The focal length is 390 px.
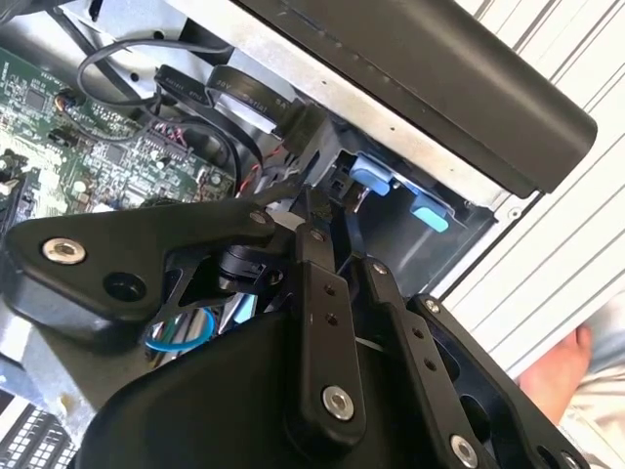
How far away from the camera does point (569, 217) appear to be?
34.7 cm

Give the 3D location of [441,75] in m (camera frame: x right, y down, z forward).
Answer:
(0.042, -0.051, 0.125)

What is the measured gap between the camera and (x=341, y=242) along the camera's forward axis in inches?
5.49

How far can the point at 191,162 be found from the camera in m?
0.286

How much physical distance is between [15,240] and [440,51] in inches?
4.84

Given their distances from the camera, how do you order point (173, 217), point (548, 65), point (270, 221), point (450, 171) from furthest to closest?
point (548, 65) > point (450, 171) > point (270, 221) > point (173, 217)

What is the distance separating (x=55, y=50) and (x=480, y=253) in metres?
0.293

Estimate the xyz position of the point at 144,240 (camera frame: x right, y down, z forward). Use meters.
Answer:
(-0.035, 0.001, 0.080)

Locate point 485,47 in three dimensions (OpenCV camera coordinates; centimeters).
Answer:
(5.7, -6.1, 12.5)

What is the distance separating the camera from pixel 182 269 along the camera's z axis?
90mm

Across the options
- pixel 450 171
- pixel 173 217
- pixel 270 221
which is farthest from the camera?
pixel 450 171

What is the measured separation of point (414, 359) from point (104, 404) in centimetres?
6.0

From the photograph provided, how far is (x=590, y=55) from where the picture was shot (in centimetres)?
28.3

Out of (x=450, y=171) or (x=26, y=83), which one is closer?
(x=450, y=171)

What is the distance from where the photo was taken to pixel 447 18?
12.1 cm

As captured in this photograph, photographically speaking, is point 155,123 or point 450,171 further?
point 155,123

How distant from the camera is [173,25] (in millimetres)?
174

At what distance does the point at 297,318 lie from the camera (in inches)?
3.22

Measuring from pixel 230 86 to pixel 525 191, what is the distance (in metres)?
0.112

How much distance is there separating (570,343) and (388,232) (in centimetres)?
50.9

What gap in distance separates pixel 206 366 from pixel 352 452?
2.9 cm

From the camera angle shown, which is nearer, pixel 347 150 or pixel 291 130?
pixel 291 130

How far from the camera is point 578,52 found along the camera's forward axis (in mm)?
282
